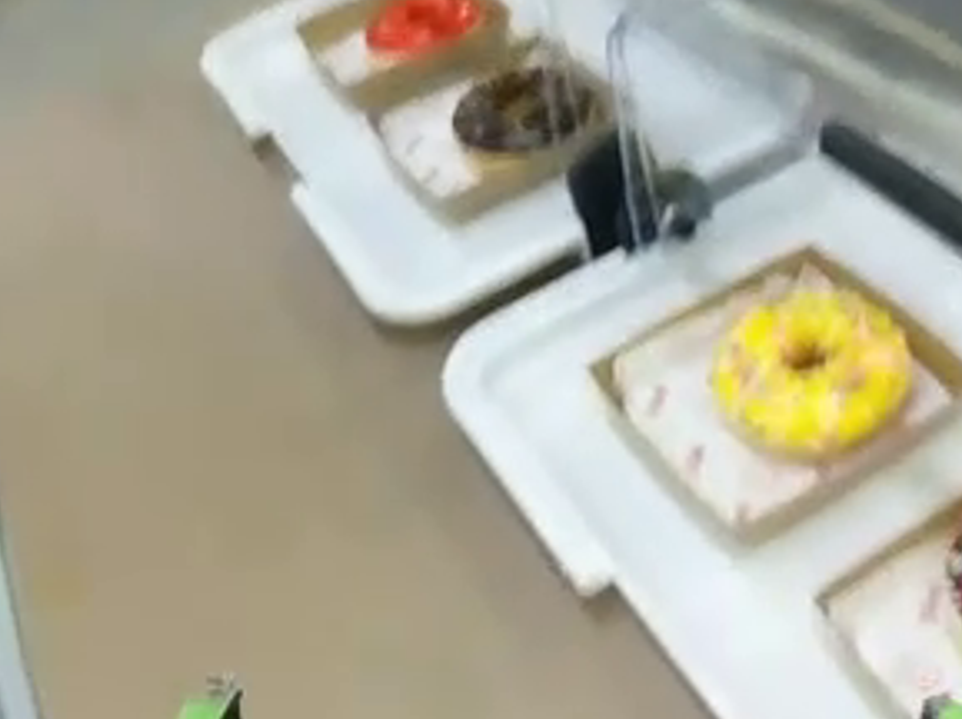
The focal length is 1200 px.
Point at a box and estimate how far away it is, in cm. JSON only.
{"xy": [887, 610], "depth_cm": 48.5}
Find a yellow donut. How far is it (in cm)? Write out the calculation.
Location: (813, 371)
Opposite edges: (729, 414), (899, 329)
Size in pixels = sqrt((899 - 729)**2 + (414 - 329)**2) = 190 px
True size ~ 9.2 cm
Distance = focal length * true size / size in pixels = 1200 * 9.2 / 190 = 58.1 cm
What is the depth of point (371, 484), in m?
0.614
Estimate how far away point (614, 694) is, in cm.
49.9
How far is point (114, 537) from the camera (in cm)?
63.2
